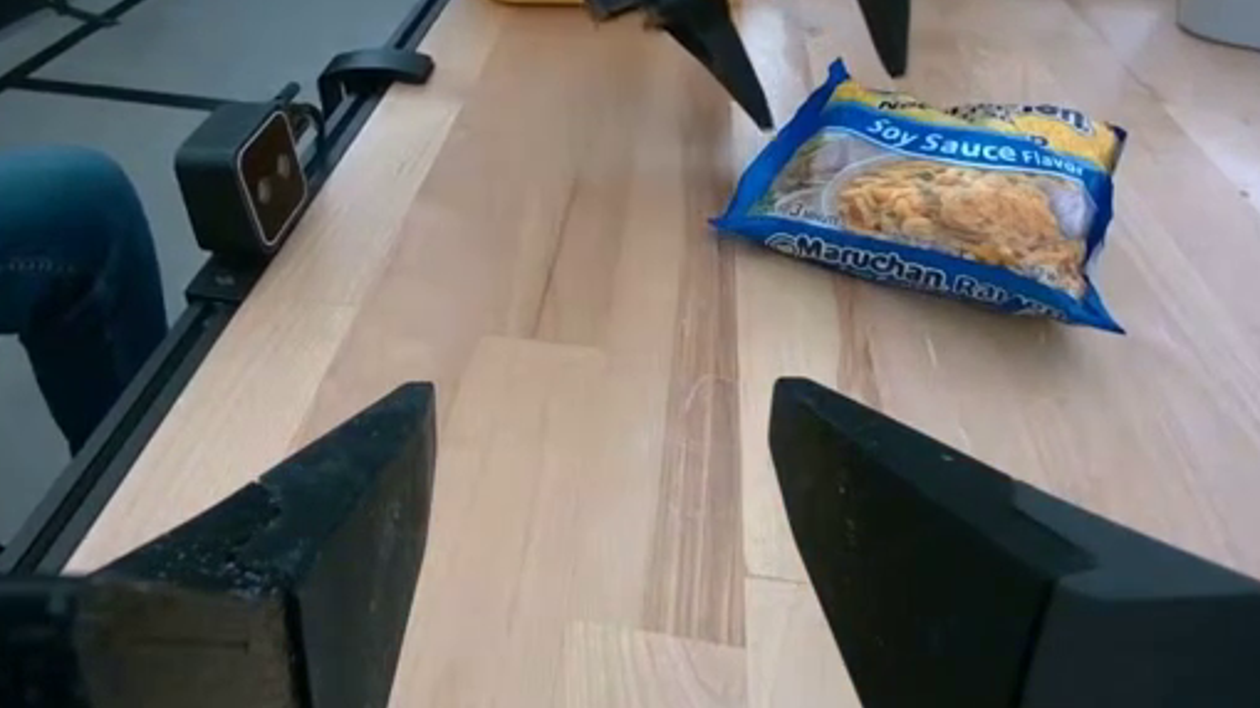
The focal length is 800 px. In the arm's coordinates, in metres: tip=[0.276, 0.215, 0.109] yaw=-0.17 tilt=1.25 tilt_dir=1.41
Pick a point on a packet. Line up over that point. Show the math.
Packet: pixel (944, 196)
Going straight down, the gripper lands: below the image
Error right in the image: about 0.139 m
Error up in the image: about 0.171 m
Image right, in the arm's axes = (cos(yaw), sin(yaw)) = (cos(-0.17), sin(-0.17)) = (0.986, -0.169)
Image up, in the arm's axes = (-sin(yaw), cos(yaw)) = (0.169, 0.986)
Move = error right * image right + error up * image up = 0.139 * (0.986, -0.169) + 0.171 * (0.169, 0.986) = (0.166, 0.145) m
New position = tip + move = (0.276, 0.215) + (0.166, 0.145) = (0.442, 0.360) m
Length of the move = sqrt(0.166^2 + 0.145^2) = 0.220 m
Lined up before moving (within 0.02 m)? 0.220 >= 0.02, so no
